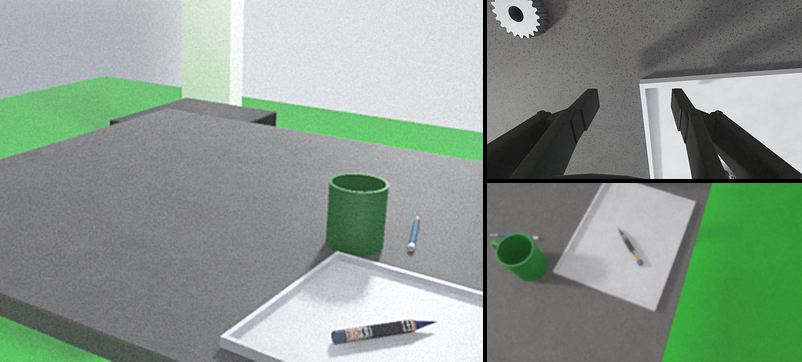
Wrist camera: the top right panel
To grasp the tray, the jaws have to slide right.
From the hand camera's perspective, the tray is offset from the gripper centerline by 1.6 centimetres down.
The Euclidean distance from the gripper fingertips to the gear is 12.4 centimetres.
